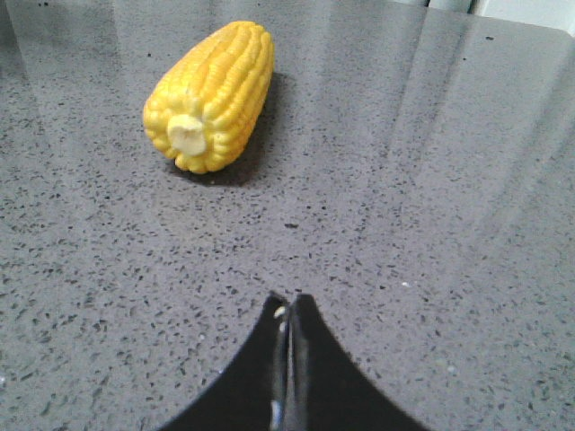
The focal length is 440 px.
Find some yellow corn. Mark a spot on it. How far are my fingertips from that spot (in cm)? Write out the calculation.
Where the fingertips would meet: at (293, 325), depth ≈ 11.7 cm
Yellow corn: at (202, 109), depth ≈ 19.8 cm
Forward = object depth − fingertip depth = 19.8 − 11.7 = 8.1 cm
Right of the fingertips ≈ -4.0 cm
Down from the fingertips ≈ -7.5 cm
Distance = √(forward² + right² + down²) = √(8.1² + (-4.0)² + (-7.5)²) = 11.7 cm
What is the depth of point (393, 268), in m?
0.192
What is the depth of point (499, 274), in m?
0.198
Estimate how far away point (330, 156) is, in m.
0.258
